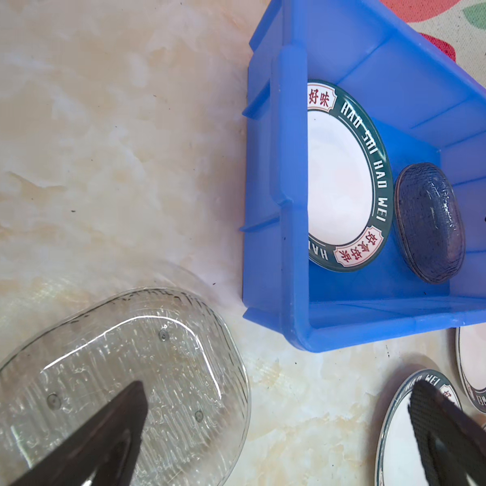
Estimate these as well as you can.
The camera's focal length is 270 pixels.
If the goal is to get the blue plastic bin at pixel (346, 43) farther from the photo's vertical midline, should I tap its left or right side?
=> left
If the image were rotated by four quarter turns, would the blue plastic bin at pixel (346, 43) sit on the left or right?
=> right
